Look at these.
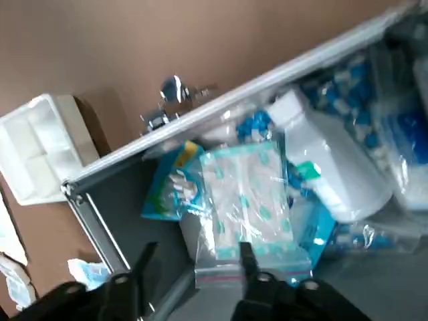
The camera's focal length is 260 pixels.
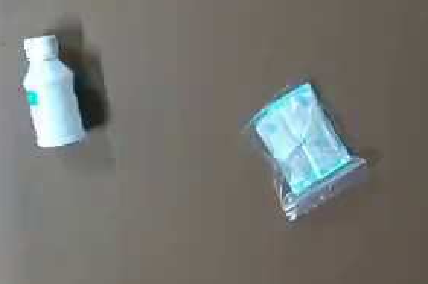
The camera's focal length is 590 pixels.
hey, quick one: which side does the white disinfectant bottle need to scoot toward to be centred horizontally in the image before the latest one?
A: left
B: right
A
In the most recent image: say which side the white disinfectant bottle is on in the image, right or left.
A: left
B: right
A
